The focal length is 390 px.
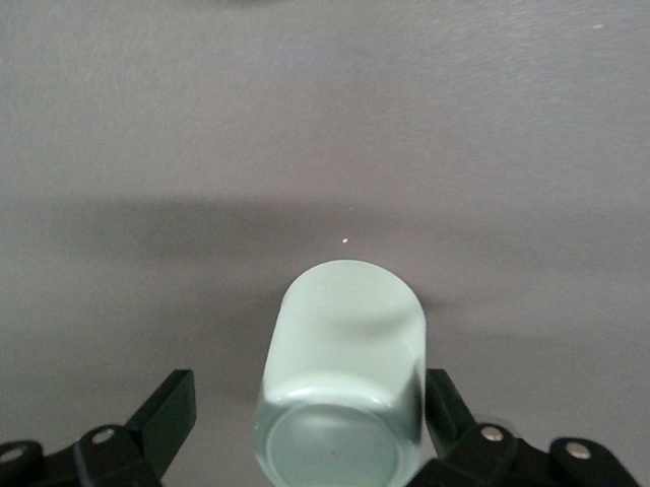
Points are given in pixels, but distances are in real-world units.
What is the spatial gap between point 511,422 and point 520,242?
0.339 ft

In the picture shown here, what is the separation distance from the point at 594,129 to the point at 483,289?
8.7 centimetres

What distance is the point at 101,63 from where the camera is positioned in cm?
17.9

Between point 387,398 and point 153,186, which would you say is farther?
point 153,186

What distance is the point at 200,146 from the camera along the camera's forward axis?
0.186 meters

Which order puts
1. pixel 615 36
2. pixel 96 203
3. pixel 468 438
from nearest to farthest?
pixel 468 438 → pixel 615 36 → pixel 96 203

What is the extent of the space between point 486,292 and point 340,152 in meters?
0.100

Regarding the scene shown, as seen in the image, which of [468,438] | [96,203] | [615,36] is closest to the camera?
[468,438]

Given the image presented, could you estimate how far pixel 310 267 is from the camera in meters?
0.199

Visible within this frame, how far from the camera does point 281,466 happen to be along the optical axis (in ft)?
0.424

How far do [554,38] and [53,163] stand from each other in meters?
0.238

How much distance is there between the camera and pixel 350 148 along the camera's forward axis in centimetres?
18.1

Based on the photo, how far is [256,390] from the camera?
8.70 inches

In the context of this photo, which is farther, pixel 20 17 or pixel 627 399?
pixel 627 399

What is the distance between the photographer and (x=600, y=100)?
0.553 ft

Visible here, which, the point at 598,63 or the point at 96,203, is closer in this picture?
the point at 598,63

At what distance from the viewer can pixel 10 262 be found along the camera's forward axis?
210 millimetres

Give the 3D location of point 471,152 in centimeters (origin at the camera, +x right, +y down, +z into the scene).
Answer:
(6.6, -4.2, 17.8)

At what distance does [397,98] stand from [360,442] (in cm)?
13.9

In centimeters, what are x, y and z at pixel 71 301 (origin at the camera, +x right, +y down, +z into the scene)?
(-14.0, 3.1, 21.4)

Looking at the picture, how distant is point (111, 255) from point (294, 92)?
0.126 metres

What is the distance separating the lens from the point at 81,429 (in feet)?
0.779

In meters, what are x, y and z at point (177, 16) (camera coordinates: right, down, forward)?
(-0.066, -0.101, 0.171)
